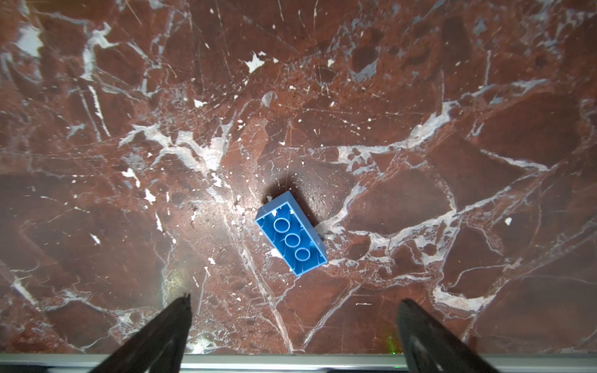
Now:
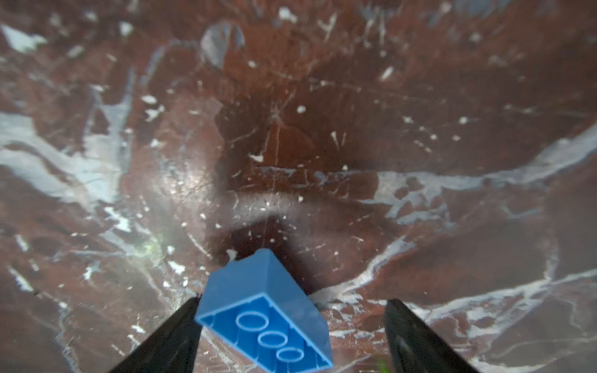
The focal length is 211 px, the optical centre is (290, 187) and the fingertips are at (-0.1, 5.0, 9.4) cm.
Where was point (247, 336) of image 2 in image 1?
[279, 237]
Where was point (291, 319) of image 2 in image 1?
[301, 222]
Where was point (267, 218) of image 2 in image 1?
[287, 175]
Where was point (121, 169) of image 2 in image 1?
[223, 152]
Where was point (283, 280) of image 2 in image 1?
[297, 208]
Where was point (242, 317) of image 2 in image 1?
[277, 222]
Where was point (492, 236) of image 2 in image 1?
[407, 180]
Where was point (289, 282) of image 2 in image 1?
[301, 212]
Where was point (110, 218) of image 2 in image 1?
[213, 179]
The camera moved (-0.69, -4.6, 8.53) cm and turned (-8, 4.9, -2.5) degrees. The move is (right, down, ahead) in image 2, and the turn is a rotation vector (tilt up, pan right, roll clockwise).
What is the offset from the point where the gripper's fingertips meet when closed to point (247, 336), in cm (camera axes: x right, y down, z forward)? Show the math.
Same point in image 1: (279, 237)
Lens distortion: small
With the camera's turn undone = (279, 237) rotated by (8, -4.9, 2.5) degrees = (260, 206)
Disparity in y = 206 - 336 = -130 px
Pixels from centre = 206 - 187 = 19 px
Depth = (focal length * move down - pixels from centre * move ahead) / disparity = (211 * (-4.6) - 19 * 8.53) / (-130) = (-970.6 - 162.07) / (-130) = -1132.67 / (-130) = 8.7 cm
Right of the camera ≈ -1.8 cm
Down from the camera ≈ 5.8 cm
From the fingertips = (right, down, depth) - fingertips = (-1.8, 5.8, 8.7) - (-0.1, 5.0, 9.4) = (-1.7, 0.8, -0.7) cm
Between the fingers? yes
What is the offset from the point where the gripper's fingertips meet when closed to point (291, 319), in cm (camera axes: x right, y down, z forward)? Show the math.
Same point in image 1: (301, 222)
Lens distortion: small
With the camera's turn undone = (301, 222) rotated by (8, -4.9, 2.5) degrees = (282, 192)
Disparity in y = 192 - 319 = -127 px
Pixels from centre = 192 - 187 = 5 px
Depth = (focal length * move down - pixels from centre * move ahead) / disparity = (211 * (-4.6) - 5 * 8.53) / (-127) = (-970.6 - 42.65) / (-127) = -1013.25 / (-127) = 8.0 cm
Right of the camera ≈ 0.0 cm
Down from the camera ≈ 4.6 cm
From the fingertips = (right, down, depth) - fingertips = (0.0, 4.6, 8.0) - (-0.1, 5.0, 9.4) = (0.1, -0.4, -1.4) cm
Between the fingers? maybe
